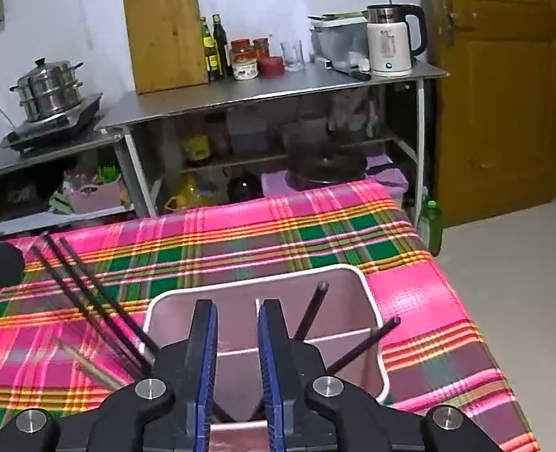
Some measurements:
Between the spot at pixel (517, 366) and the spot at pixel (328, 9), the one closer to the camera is the spot at pixel (517, 366).
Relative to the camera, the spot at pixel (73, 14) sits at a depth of 130.6 centimeters.
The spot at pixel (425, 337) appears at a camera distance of 36.5 centimeters.
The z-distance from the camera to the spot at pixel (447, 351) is 34.5 centimeters.
